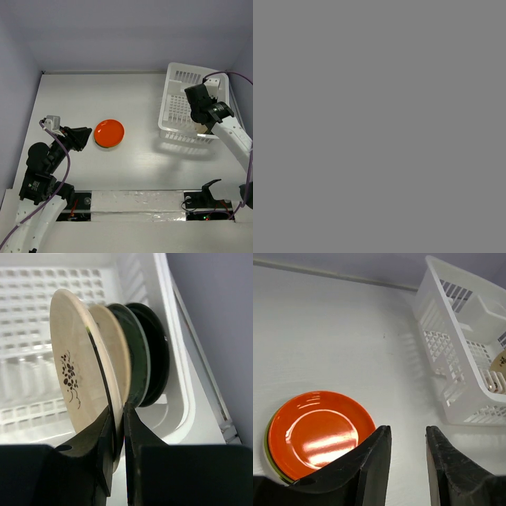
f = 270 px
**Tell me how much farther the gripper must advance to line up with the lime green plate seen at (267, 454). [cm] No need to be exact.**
8 cm

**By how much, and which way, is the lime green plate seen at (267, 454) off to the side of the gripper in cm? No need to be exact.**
Left 19 cm

